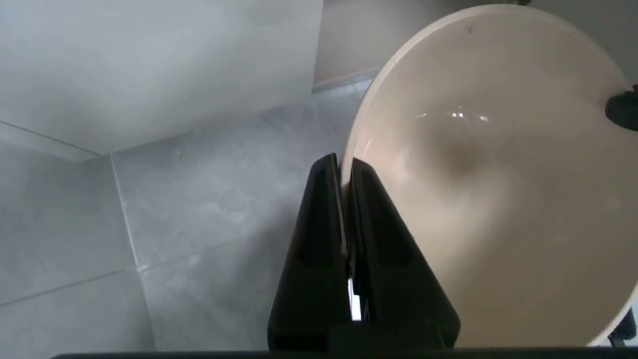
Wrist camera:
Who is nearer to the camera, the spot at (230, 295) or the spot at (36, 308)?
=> The spot at (36, 308).
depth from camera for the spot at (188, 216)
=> Roughly 66.5 cm.
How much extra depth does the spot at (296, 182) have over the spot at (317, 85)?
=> Roughly 10.0 cm.
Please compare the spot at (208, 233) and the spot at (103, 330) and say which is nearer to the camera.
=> The spot at (103, 330).
